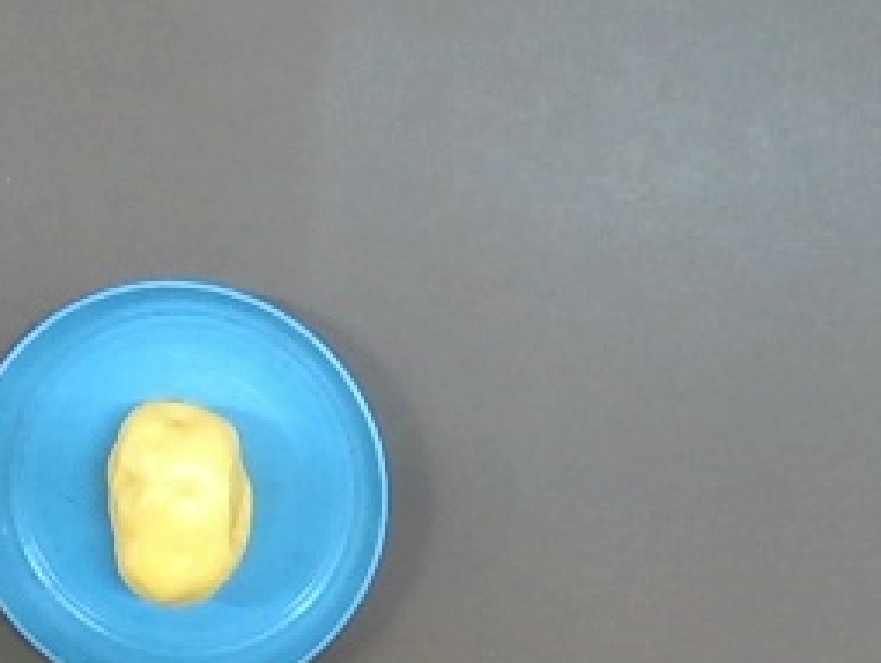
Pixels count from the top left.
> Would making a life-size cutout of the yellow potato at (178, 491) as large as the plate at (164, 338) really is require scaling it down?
no
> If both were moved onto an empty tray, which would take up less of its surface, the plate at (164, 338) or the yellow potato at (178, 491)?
the yellow potato
